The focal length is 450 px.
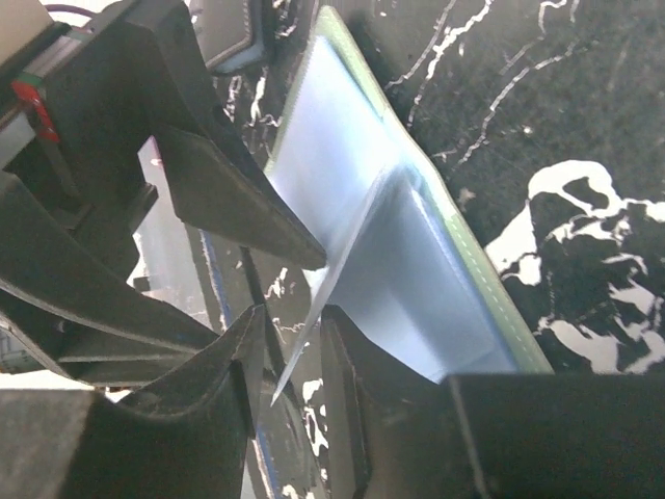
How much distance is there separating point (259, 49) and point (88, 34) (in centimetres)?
11.3

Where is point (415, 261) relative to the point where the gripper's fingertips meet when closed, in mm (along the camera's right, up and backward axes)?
(42, 16, -11)

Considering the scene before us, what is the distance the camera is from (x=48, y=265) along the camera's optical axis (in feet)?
0.369

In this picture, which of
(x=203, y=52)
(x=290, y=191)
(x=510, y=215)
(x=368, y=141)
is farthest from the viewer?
(x=203, y=52)

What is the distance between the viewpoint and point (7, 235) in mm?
101

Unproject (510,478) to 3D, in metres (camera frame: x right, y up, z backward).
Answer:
(0.012, -0.015, -0.031)

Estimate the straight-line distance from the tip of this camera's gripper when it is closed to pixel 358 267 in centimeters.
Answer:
4.9

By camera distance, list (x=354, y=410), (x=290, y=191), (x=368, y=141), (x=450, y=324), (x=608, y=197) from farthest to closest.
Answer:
(x=290, y=191) > (x=368, y=141) > (x=450, y=324) > (x=608, y=197) > (x=354, y=410)

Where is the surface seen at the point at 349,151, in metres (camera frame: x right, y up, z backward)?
(0.007, 0.040, -0.185)

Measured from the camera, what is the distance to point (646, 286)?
0.099 meters

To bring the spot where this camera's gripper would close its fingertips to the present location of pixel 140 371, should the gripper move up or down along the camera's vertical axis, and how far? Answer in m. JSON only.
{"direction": "down", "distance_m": 0.027}

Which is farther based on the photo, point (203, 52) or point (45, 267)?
point (203, 52)

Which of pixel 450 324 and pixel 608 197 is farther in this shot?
pixel 450 324

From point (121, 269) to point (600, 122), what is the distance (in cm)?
17.3

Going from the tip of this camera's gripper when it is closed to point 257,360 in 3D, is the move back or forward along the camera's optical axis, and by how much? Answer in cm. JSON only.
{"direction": "back", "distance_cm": 2.2}

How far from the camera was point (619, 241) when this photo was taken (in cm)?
10.2

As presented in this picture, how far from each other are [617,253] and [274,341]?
23.2cm

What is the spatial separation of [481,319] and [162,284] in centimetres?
62.9

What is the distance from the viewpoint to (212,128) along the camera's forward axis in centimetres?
16.7

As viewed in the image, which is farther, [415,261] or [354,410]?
[415,261]

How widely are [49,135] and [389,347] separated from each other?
0.139m

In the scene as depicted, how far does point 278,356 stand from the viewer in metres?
0.297

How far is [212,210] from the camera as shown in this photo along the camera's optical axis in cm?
19.6

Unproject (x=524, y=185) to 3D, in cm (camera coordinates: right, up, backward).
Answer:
(4.9, 1.7, -12.1)

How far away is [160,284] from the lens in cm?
69.9

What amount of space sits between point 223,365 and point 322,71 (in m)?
0.146

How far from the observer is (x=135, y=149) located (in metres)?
0.168
